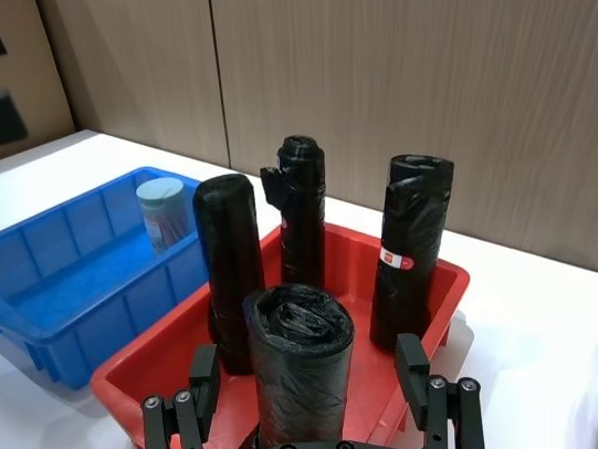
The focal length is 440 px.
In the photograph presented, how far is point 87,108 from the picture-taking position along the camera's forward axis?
82.8 cm

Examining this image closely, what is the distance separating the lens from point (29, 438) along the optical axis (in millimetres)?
317

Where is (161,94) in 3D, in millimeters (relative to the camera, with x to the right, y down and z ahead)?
(-222, -211, 700)

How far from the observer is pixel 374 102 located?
509 millimetres

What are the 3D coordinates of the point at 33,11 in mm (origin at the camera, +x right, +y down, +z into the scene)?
(-462, -371, 742)

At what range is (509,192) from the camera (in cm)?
47.3

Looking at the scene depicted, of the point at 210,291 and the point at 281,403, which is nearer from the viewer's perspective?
the point at 281,403

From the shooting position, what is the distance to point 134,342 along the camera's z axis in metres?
0.297

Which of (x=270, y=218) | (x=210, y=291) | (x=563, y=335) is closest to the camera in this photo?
(x=210, y=291)

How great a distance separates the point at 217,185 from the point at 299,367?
15.0 centimetres

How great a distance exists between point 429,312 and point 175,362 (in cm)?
20.7

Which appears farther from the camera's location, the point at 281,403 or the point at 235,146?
the point at 235,146

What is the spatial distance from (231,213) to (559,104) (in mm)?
333

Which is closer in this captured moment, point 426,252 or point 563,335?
point 426,252

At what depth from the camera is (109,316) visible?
348mm

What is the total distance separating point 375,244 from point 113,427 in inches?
10.00

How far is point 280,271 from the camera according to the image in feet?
1.380

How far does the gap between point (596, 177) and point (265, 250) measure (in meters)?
0.327

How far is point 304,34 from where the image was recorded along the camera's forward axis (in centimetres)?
51.6

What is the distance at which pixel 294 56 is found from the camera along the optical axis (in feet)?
1.765

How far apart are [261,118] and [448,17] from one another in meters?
0.283

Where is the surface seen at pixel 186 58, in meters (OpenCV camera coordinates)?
(-0.166, -0.246, 0.635)

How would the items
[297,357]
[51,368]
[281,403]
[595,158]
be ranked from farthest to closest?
[595,158], [51,368], [281,403], [297,357]
